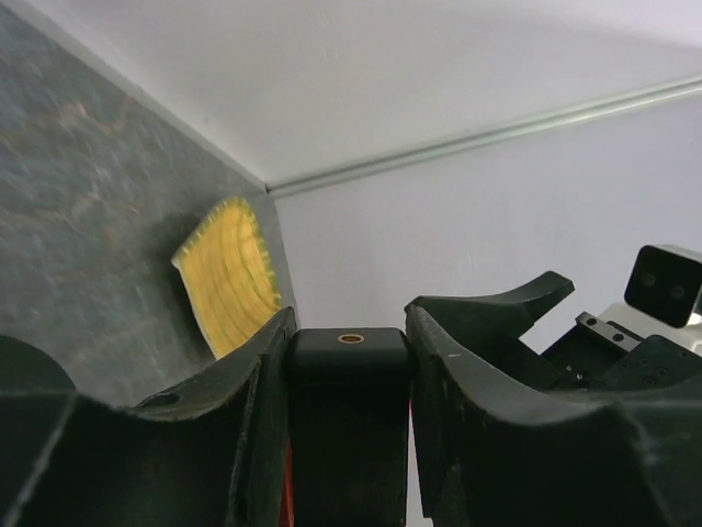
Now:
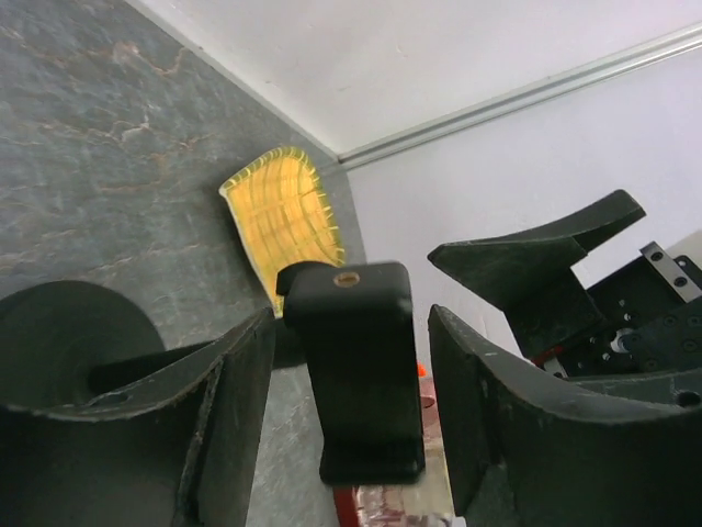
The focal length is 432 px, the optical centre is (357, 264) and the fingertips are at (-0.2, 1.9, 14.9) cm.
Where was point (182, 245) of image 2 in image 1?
[134, 323]
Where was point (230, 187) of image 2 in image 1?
[183, 256]
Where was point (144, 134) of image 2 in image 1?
[94, 207]
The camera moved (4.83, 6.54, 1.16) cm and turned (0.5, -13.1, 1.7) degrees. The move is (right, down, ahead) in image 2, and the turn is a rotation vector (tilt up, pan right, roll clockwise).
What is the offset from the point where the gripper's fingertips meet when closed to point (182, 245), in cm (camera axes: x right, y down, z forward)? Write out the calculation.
In image 1: (134, 323)
Lens distortion: small
Corrected for the turn = (134, 323) rotated by (-0.5, 13.1, -1.7) degrees = (249, 326)
Disparity in y = 326 − 245 = 81 px
Pixels from centre = 326 − 264 = 62 px
Depth = (focal length × move down − pixels from centre × move ahead) / disparity = (432 × 6.54 − 62 × 1.16) / 81 = (2825.28 − 71.92) / 81 = 2753.36 / 81 = 34.0 cm
Right of the camera = (x − centre x) × depth / focal length = (182 − 357) × 34.0 / 432 = -13.8 cm
Down from the camera = (y − centre y) × depth / focal length = (245 − 264) × 34.0 / 432 = -1.5 cm
Offset = (right, down, depth) − fingertips = (-13.8, -1.5, 34.0) − (-0.2, 1.9, 14.9) = (-13.6, -3.4, 19.1) cm
Would the fingertips close on that exact spot? no
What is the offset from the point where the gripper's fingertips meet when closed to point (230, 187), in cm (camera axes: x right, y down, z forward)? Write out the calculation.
In image 1: (183, 256)
Lens distortion: small
Corrected for the turn = (183, 256) rotated by (-0.5, 13.1, -1.7) degrees = (290, 264)
Disparity in y = 264 − 187 = 77 px
Pixels from centre = 264 − 264 = 0 px
Depth = (focal length × move down − pixels from centre × move ahead) / disparity = (432 × 6.54 − 0 × 1.16) / 77 = (2825.28 − 0) / 77 = 2825.28 / 77 = 36.7 cm
Right of the camera ≈ -10.9 cm
Down from the camera ≈ -6.7 cm
Offset = (right, down, depth) − fingertips = (-10.9, -6.7, 36.7) − (-0.2, 1.9, 14.9) = (-10.7, -8.6, 21.8) cm
Would the fingertips close on that exact spot? no
